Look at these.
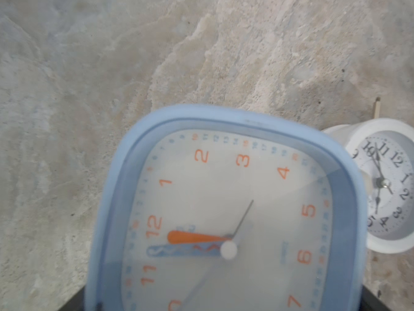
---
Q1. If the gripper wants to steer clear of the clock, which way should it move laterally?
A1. left

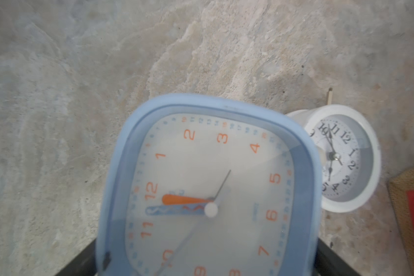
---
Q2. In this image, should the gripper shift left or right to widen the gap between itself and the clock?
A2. left

